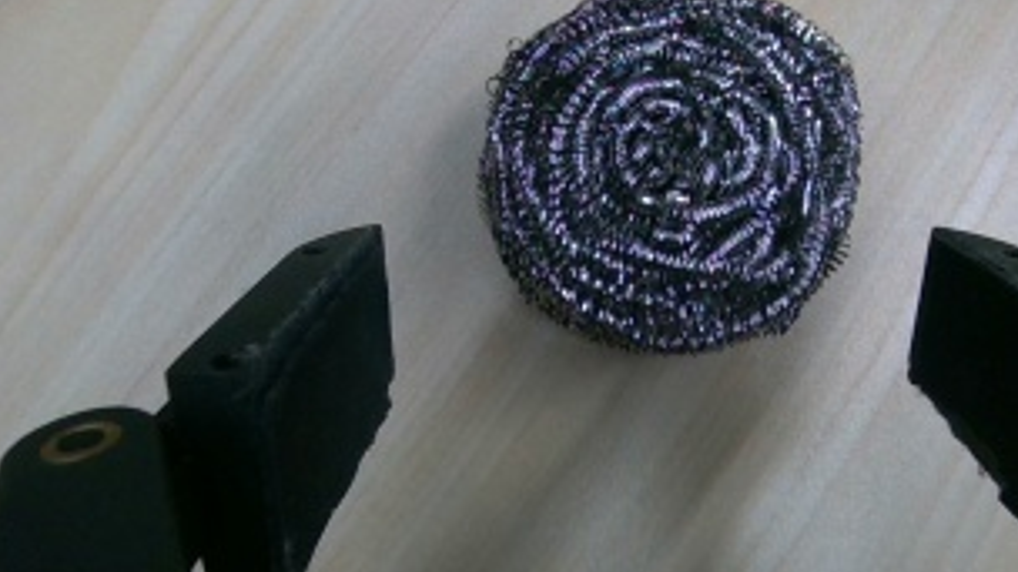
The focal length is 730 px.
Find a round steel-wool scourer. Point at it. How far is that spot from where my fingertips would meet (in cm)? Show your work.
Where the fingertips would meet: at (651, 272), depth ~ 11.4 cm
Round steel-wool scourer: at (671, 158), depth ~ 10.0 cm
Ahead = object depth - fingertip depth = 10.0 - 11.4 = -1.4 cm
Right of the fingertips ~ 0.2 cm
Down from the fingertips ~ -1.6 cm
Total distance = sqrt(ahead**2 + right**2 + down**2) = sqrt((-1.4)**2 + 0.2**2 + (-1.6)**2) = 2.1 cm
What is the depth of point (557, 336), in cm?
13.4
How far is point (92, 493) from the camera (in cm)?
5.7
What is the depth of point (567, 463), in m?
0.13
